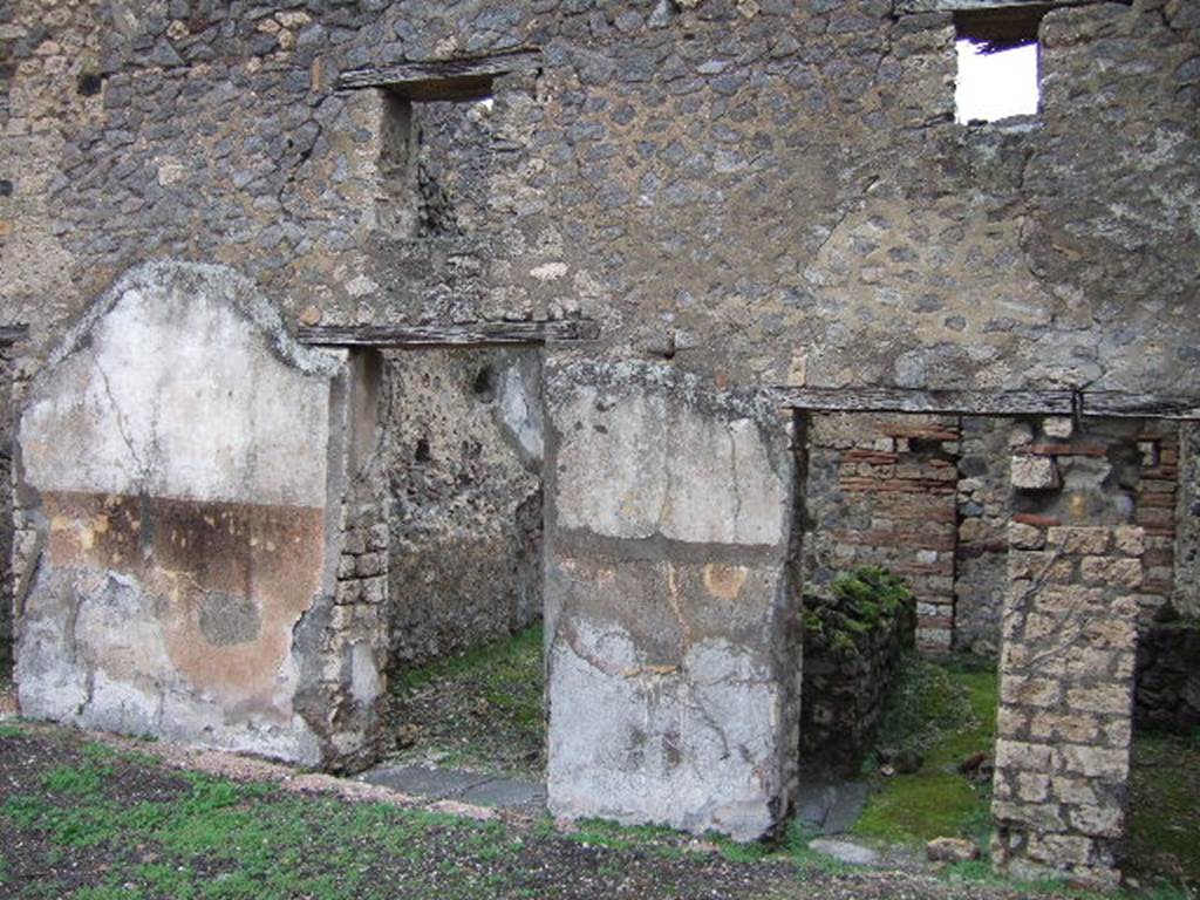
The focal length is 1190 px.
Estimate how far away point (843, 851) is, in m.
5.371
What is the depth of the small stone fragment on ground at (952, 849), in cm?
520.7
